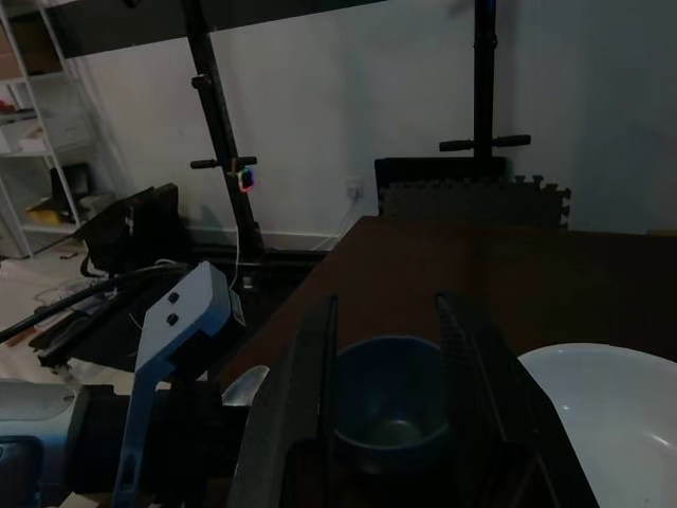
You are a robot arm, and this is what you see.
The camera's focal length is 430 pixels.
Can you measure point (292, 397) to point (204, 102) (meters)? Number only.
1.358

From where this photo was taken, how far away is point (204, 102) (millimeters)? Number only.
1284

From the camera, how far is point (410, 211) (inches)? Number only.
49.3

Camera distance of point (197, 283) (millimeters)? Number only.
215

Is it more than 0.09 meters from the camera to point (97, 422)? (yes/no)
yes

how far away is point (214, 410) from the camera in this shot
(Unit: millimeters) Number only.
229

